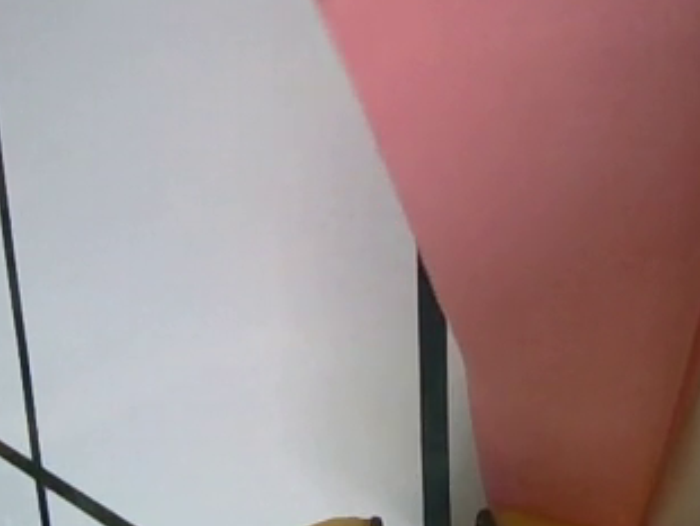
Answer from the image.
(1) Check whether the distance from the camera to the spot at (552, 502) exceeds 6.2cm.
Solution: Yes
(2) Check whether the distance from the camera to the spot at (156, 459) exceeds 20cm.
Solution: No
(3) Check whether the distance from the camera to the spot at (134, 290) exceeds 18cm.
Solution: No
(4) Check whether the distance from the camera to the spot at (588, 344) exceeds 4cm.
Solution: Yes
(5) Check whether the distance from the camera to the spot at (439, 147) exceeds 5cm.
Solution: Yes
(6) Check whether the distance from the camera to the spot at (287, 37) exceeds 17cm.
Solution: No
